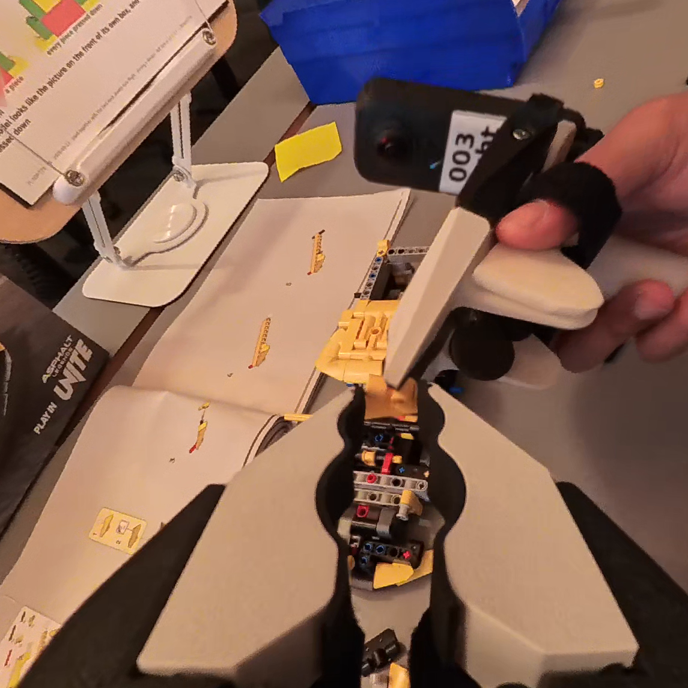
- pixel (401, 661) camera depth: 232mm
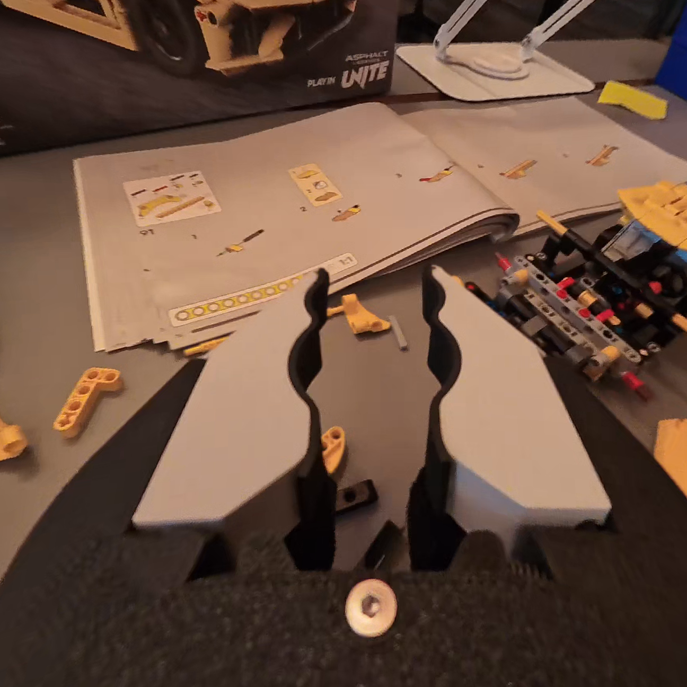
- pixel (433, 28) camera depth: 2247mm
